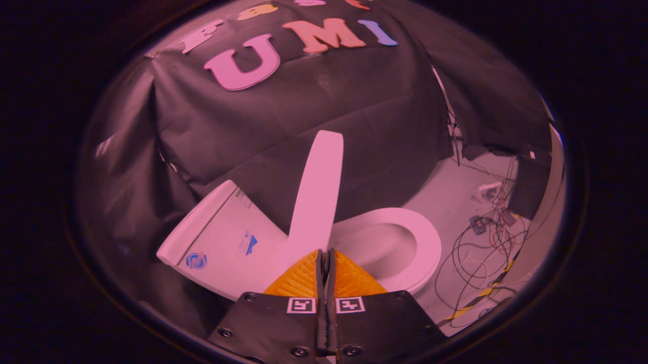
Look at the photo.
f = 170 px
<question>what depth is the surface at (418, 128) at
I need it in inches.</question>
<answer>29.3</answer>
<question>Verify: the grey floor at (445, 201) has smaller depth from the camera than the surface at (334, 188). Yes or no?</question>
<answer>No.</answer>
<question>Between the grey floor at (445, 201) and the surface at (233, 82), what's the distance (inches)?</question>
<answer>51.2</answer>
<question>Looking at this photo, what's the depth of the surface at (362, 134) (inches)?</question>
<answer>26.7</answer>
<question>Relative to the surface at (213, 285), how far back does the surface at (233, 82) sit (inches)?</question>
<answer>9.1</answer>
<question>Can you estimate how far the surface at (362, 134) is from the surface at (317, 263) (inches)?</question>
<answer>26.5</answer>
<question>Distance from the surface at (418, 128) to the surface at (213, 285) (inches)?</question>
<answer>42.3</answer>
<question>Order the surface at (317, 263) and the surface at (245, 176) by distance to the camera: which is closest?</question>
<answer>surface at (317, 263)</answer>
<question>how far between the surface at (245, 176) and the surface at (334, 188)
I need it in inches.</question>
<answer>23.6</answer>
